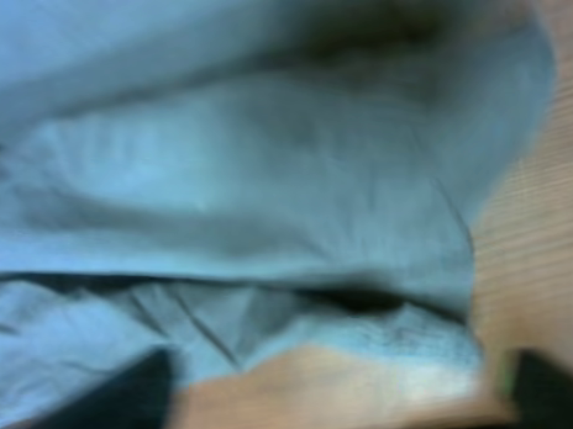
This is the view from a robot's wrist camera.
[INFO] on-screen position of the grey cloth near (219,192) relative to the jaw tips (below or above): above
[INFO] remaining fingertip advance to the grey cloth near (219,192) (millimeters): 120
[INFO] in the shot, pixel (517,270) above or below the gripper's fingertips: above
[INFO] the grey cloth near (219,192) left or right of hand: left
